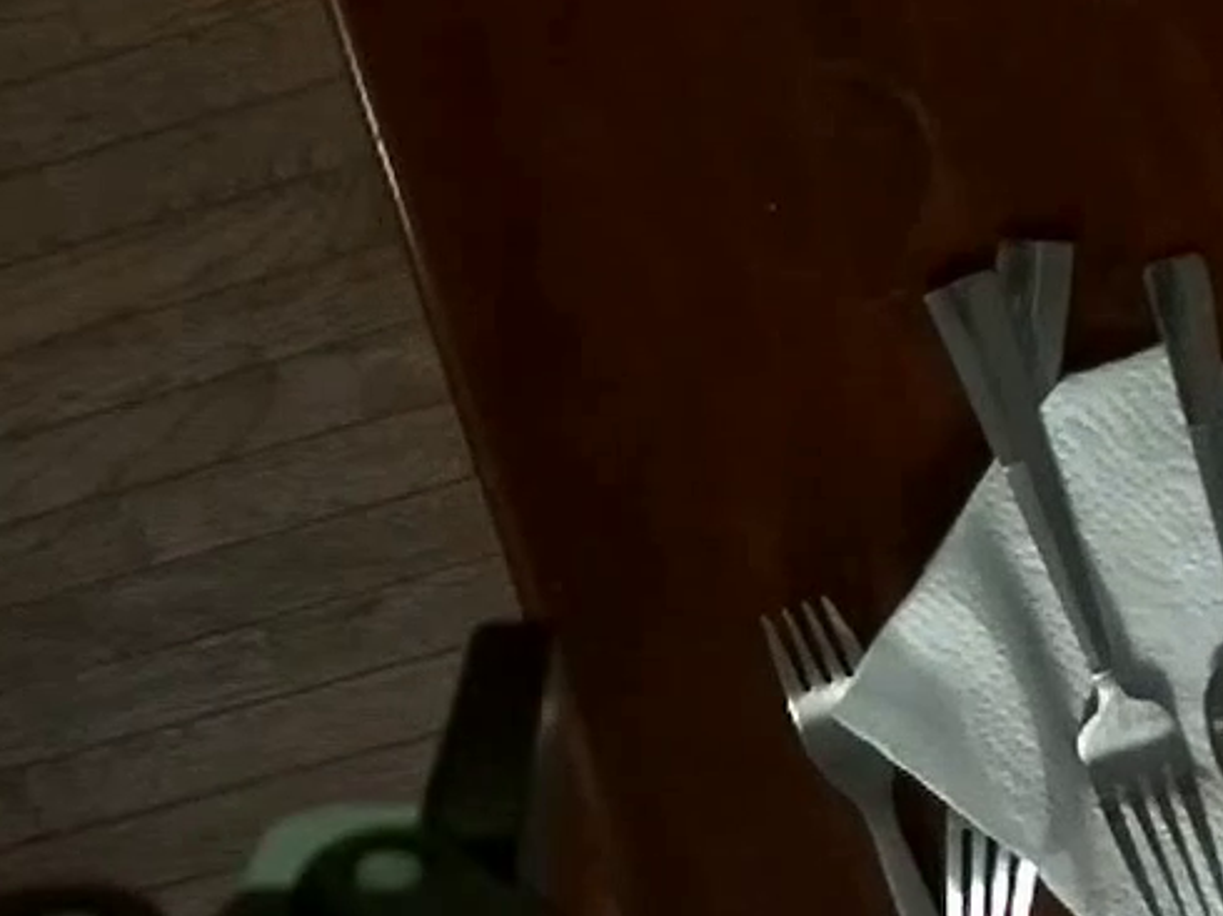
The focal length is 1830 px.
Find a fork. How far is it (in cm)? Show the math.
Position in the image: (1139, 767)
Edges: (947, 284), (1195, 908)
Span in pixels = sqrt((1195 - 947)^2 + (908 - 284)^2) = 671 px
Real span ≈ 18.6 cm
Distance = focal length * real span / span in pixels = 1830 * 18.6 / 671 = 50.7 cm
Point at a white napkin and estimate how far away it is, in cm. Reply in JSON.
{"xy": [972, 680], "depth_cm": 48.8}
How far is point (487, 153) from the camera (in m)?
0.49
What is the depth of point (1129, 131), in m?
0.48
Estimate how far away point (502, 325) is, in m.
0.50
